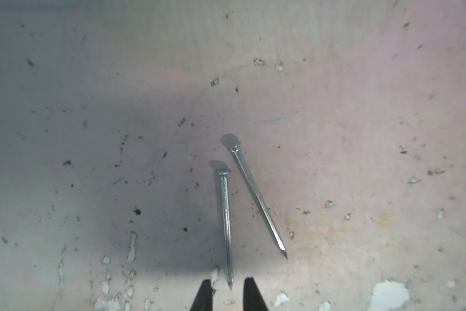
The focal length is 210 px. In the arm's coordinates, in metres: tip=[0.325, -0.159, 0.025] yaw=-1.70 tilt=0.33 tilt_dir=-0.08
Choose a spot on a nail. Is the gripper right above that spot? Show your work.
Nail: at (235, 147)
Spot straight below the gripper: (227, 264)
Gap right in the image ≈ 0.003 m
Gap up in the image ≈ 0.056 m
Image right, in the arm's axes = (cos(yaw), sin(yaw)) = (cos(-1.70), sin(-1.70)) = (-0.129, -0.992)
Image up, in the arm's axes = (-sin(yaw), cos(yaw)) = (0.992, -0.129)
Move = gap right × image right + gap up × image up = 0.003 × (-0.129, -0.992) + 0.056 × (0.992, -0.129) = (0.055, -0.010) m
Target = tip + move = (0.325, -0.159) + (0.055, -0.010) = (0.380, -0.169) m
Length of the move = √(0.055² + (-0.010)²) = 0.056 m
Lined up (within 0.02 m)? 0.056 ≥ 0.02, so no
